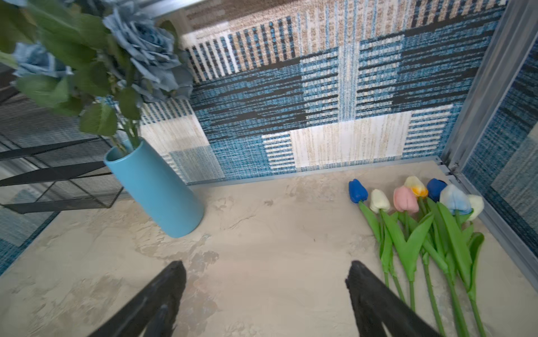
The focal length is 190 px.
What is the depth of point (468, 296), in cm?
25.8
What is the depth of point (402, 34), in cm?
31.1
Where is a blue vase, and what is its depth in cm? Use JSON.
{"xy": [150, 180], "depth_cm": 34.4}
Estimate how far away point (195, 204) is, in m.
0.44
